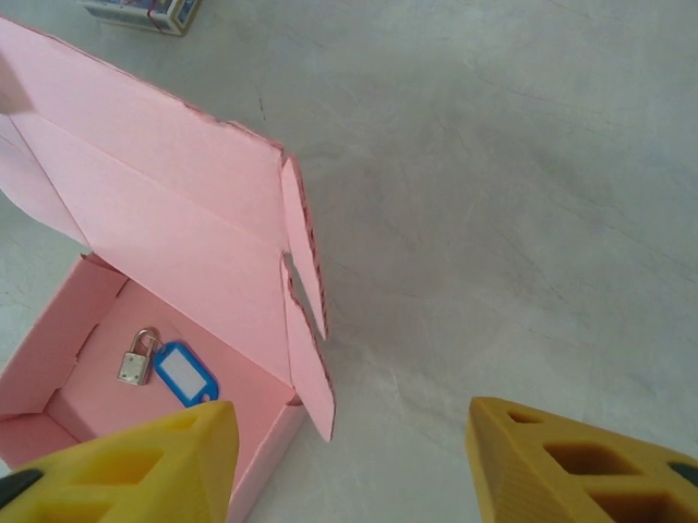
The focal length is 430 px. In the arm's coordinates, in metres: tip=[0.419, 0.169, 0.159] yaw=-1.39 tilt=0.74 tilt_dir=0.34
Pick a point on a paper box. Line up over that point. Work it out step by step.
Paper box: at (194, 228)
Going straight down, the gripper lands at: (389, 398)
Gap right in the image ≈ -0.054 m
Gap up in the image ≈ 0.059 m
Image right, in the arm's axes = (cos(yaw), sin(yaw)) = (cos(-1.39), sin(-1.39)) = (0.180, -0.984)
Image up, in the arm's axes = (-sin(yaw), cos(yaw)) = (0.984, 0.180)
Move = gap right · image right + gap up · image up = -0.054 · (0.180, -0.984) + 0.059 · (0.984, 0.180) = (0.048, 0.064) m
Target = tip + move = (0.419, 0.169) + (0.048, 0.064) = (0.467, 0.233) m
Length of the move = √(0.048² + 0.064²) = 0.080 m
Lined up already (within 0.02 m)? 0.080 ≥ 0.02, so no
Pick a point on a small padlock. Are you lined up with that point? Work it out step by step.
Small padlock: at (134, 371)
Going straight down, the gripper lands at: (389, 398)
Gap right in the image ≈ -0.152 m
Gap up in the image ≈ 0.017 m
Image right, in the arm's axes = (cos(yaw), sin(yaw)) = (cos(-1.39), sin(-1.39)) = (0.180, -0.984)
Image up, in the arm's axes = (-sin(yaw), cos(yaw)) = (0.984, 0.180)
Move = gap right · image right + gap up · image up = -0.152 · (0.180, -0.984) + 0.017 · (0.984, 0.180) = (-0.011, 0.153) m
Target = tip + move = (0.419, 0.169) + (-0.011, 0.153) = (0.408, 0.322) m
Length of the move = √((-0.011)² + 0.153²) = 0.153 m
Lined up (within 0.02 m)? 0.153 ≥ 0.02, so no
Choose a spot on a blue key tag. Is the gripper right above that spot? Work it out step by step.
Blue key tag: at (178, 367)
Going straight down, the gripper lands at: (389, 398)
Gap right in the image ≈ -0.124 m
Gap up in the image ≈ 0.018 m
Image right, in the arm's axes = (cos(yaw), sin(yaw)) = (cos(-1.39), sin(-1.39)) = (0.180, -0.984)
Image up, in the arm's axes = (-sin(yaw), cos(yaw)) = (0.984, 0.180)
Move = gap right · image right + gap up · image up = -0.124 · (0.180, -0.984) + 0.018 · (0.984, 0.180) = (-0.005, 0.125) m
Target = tip + move = (0.419, 0.169) + (-0.005, 0.125) = (0.414, 0.294) m
Length of the move = √((-0.005)² + 0.125²) = 0.125 m
Lined up (within 0.02 m)? 0.125 ≥ 0.02, so no
